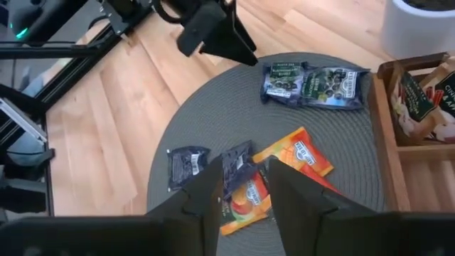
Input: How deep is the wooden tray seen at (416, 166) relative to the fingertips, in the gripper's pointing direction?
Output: 102 mm
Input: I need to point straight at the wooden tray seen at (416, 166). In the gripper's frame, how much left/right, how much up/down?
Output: 177 mm right, then 58 mm down
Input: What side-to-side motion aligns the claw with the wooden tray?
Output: 177 mm right
